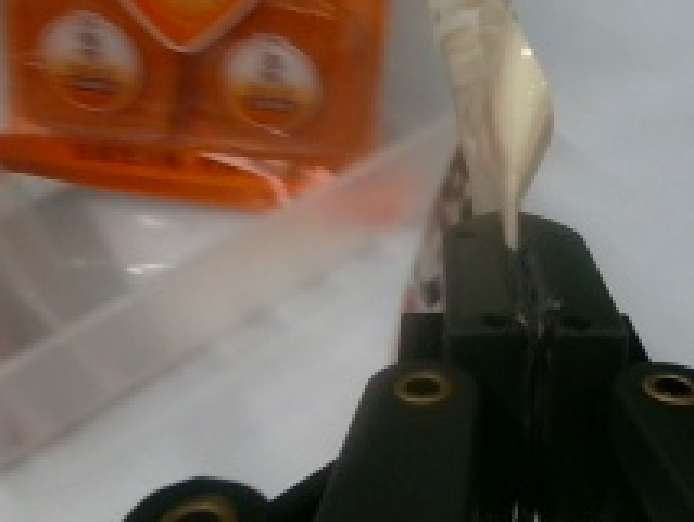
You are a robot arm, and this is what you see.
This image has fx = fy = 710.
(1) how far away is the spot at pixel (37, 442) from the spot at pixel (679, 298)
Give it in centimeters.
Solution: 22.7 centimetres
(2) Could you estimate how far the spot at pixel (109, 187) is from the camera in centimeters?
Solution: 31.1 centimetres
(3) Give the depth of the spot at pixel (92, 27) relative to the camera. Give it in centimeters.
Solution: 27.4 centimetres
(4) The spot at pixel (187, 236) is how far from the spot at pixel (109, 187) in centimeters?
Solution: 3.9 centimetres
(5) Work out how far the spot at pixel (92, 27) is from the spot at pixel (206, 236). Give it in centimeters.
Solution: 9.0 centimetres
